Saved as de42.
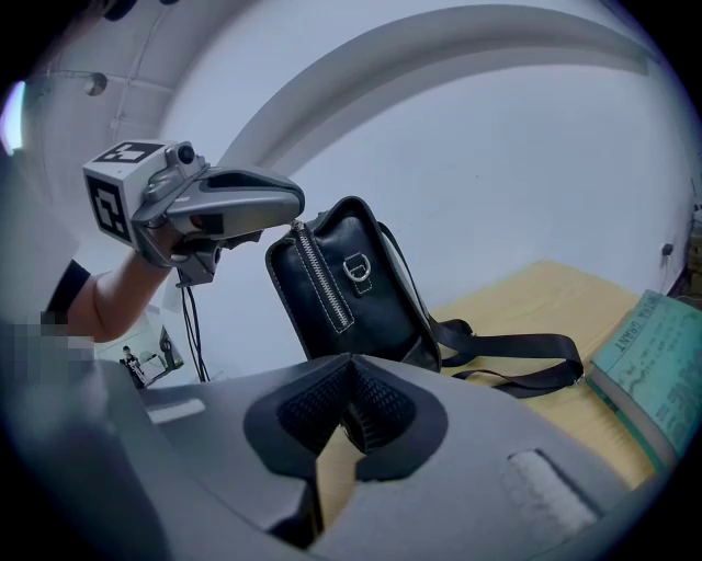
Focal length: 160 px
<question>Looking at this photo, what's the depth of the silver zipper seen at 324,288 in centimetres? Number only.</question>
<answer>13.0</answer>
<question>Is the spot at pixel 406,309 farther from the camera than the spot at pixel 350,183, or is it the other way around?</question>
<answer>spot at pixel 350,183</answer>
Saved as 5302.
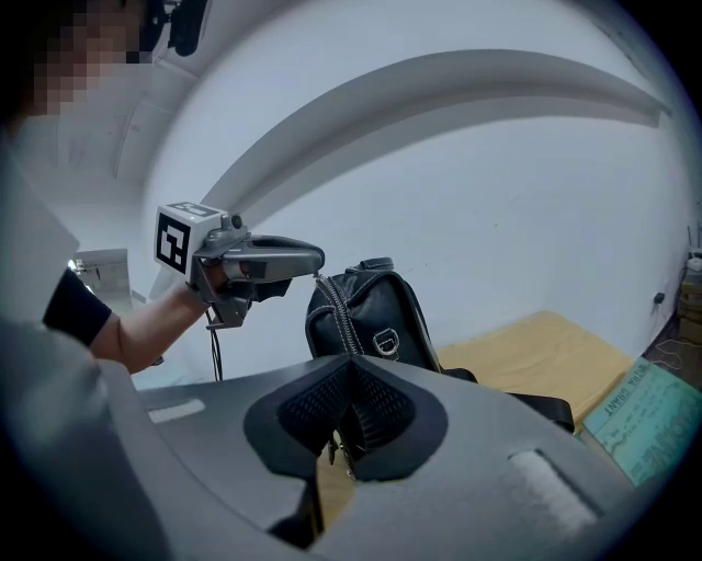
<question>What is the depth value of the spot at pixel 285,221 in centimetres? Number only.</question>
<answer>54.6</answer>
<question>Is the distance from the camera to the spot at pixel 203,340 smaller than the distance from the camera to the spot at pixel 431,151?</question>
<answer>no</answer>
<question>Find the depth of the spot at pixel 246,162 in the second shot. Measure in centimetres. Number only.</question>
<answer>41.6</answer>
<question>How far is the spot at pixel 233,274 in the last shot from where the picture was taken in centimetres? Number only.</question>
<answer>15.5</answer>
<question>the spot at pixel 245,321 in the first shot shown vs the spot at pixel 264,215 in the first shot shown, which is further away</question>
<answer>spot at pixel 245,321 in the first shot shown</answer>
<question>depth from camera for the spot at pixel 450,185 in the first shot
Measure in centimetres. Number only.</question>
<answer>36.0</answer>
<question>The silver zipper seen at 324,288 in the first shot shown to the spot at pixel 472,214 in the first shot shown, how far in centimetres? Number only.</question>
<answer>44.2</answer>
